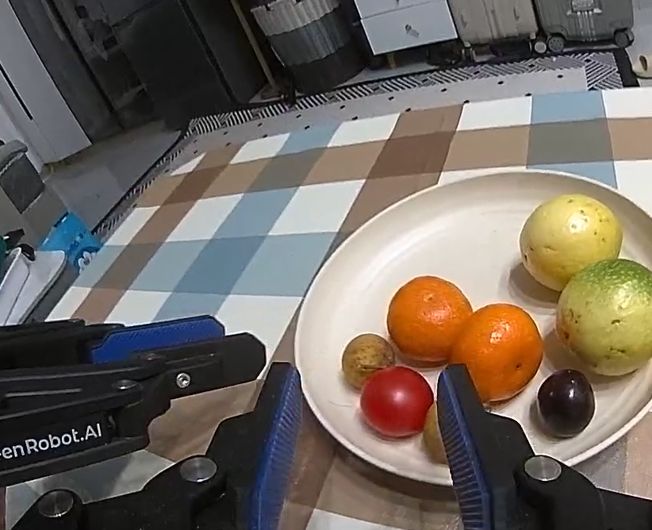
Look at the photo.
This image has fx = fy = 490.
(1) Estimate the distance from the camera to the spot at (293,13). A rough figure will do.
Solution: 6 feet
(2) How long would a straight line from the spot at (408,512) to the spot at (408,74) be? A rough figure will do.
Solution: 6 feet
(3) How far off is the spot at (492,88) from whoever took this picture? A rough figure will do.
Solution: 5 feet
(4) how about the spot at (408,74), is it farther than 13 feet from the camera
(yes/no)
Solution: no
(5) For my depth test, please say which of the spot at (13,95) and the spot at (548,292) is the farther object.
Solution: the spot at (13,95)
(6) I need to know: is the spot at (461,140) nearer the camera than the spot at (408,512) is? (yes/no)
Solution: no
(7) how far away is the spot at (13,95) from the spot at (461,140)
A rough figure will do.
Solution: 11 feet
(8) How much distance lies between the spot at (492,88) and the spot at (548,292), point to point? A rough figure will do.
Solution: 4 feet
